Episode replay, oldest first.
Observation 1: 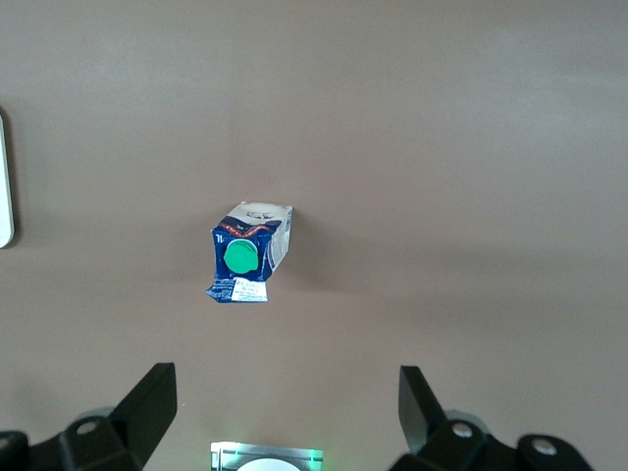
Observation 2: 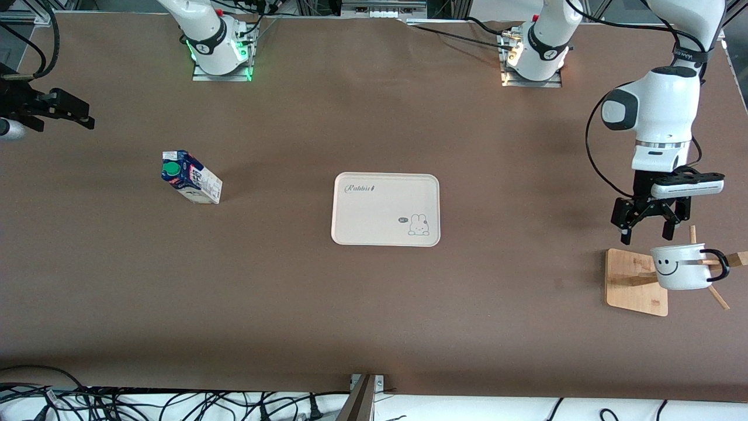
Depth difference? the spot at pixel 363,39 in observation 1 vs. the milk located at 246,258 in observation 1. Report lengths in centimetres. Roughly 13.5 cm.
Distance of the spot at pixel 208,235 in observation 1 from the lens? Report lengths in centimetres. Roughly 57.2 cm.
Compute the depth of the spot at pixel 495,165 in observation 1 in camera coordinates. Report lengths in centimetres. Roughly 54.2 cm.
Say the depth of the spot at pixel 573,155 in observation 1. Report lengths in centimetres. Roughly 53.7 cm.
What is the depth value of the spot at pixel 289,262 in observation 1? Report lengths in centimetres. Roughly 58.0 cm.
